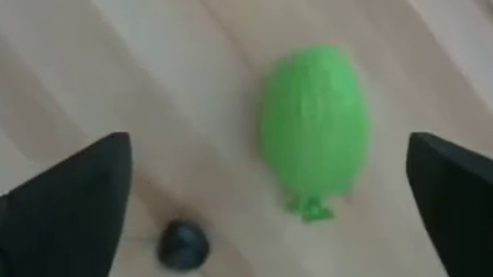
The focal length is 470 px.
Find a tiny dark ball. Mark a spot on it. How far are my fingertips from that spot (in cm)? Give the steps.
Where the fingertips would meet: at (283, 153), depth ~ 10.9 cm
Tiny dark ball: at (184, 242), depth ~ 21.9 cm
Ahead = object depth - fingertip depth = 21.9 - 10.9 = 11.0 cm
Right of the fingertips ~ -3.5 cm
Down from the fingertips ~ 6.0 cm
Total distance = sqrt(ahead**2 + right**2 + down**2) = sqrt(11.0**2 + (-3.5)**2 + 6.0**2) = 13.0 cm
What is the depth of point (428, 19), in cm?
26.8
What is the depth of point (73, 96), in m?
0.237
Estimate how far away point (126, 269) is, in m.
0.238
